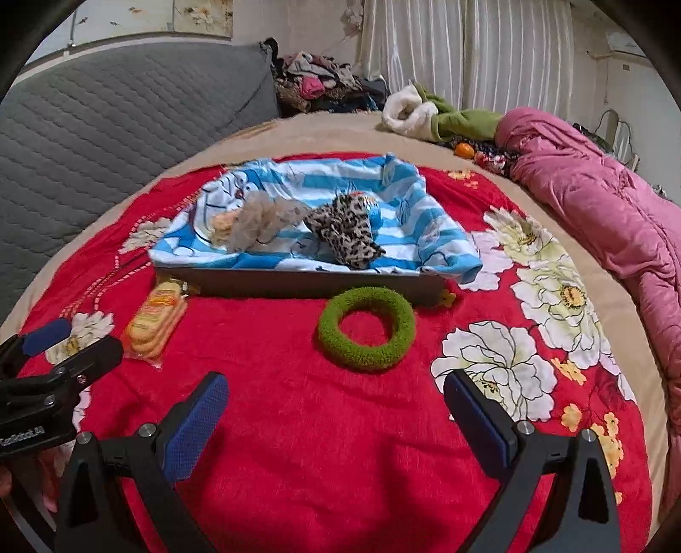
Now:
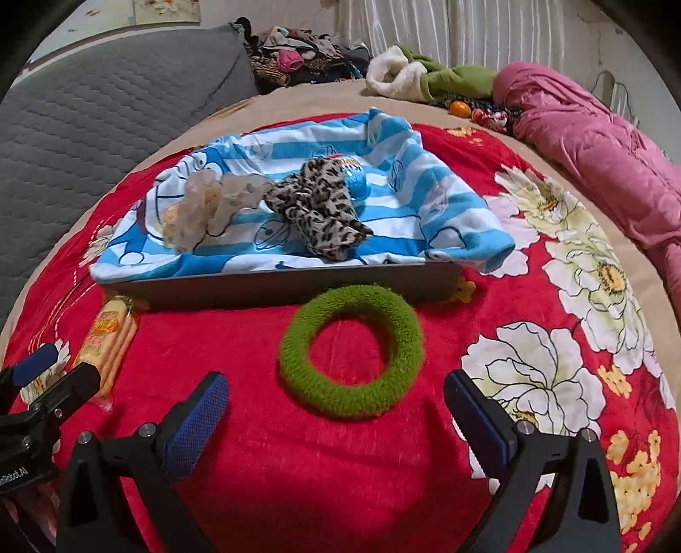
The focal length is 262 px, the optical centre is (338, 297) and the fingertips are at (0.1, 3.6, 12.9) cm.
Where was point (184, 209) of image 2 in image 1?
[243, 218]
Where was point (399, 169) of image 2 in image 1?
[406, 207]
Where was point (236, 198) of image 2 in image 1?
[283, 217]
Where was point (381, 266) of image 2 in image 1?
[389, 275]
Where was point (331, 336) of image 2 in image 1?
[352, 319]
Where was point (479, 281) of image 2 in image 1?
[458, 293]
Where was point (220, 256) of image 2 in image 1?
[273, 257]
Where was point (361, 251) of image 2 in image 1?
[376, 264]
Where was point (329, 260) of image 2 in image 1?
[354, 268]
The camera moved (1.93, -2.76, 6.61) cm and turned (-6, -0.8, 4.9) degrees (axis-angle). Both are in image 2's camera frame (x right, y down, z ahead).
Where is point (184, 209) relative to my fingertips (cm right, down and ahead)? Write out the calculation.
Match in image 1: (243, 218)
Lens distortion: too large to triangulate
Depth by eye ≈ 16.9 cm
Right of the camera ≈ -11.9 cm
Down from the camera ≈ -6.8 cm
From the fingertips = (right, down, depth) − fingertips = (-11.9, -6.8, 16.9) − (0.1, 3.6, 12.9) = (-12.0, -10.4, 4.0) cm
Between the fingers? no
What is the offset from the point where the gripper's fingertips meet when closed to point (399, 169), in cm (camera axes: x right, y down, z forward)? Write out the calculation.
Match in image 1: (406, 207)
Lens distortion: too large to triangulate
Depth by eye ≈ 23.6 cm
Right of the camera ≈ 6.2 cm
Down from the camera ≈ -12.8 cm
From the fingertips = (right, down, depth) − fingertips = (6.2, -12.8, 23.6) − (0.1, 3.6, 12.9) = (6.1, -16.4, 10.7) cm
Between the fingers? no
